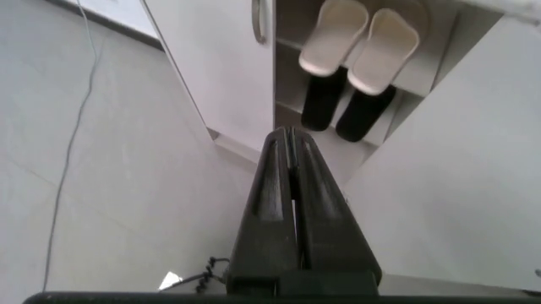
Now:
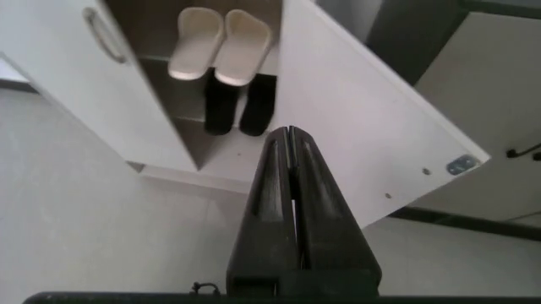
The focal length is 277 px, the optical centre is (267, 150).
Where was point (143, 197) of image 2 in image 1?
[212, 164]
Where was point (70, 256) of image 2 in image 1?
[138, 199]
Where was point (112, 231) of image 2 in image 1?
[178, 188]
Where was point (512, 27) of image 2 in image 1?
out of view
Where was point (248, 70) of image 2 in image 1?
[382, 79]
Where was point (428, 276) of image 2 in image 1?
out of view
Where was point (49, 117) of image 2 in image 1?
[145, 66]
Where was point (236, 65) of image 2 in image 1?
[371, 70]
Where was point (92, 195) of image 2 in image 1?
[167, 149]
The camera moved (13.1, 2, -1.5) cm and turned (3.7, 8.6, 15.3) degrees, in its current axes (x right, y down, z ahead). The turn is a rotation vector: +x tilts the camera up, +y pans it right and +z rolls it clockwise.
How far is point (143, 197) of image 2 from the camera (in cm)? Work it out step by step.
Match in image 1: (212, 164)
Lens distortion: small
Without the rotation = (212, 164) rotated by (-3.7, -8.6, -15.3) degrees = (176, 203)
Disparity in x = 176 - 143 = 33 px
Pixels from centre = 176 - 267 = -91 px
Depth = (focal length × move right - pixels from centre × move ahead) / disparity = (277 × 13.1 - (-91) × (-1.5)) / 33 = (3628.7 - 136.5) / 33 = 3492.2 / 33 = 105.8 cm
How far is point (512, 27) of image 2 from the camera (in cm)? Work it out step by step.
Match in image 1: out of view, so can't triangulate
Depth ≈ 31.0 cm
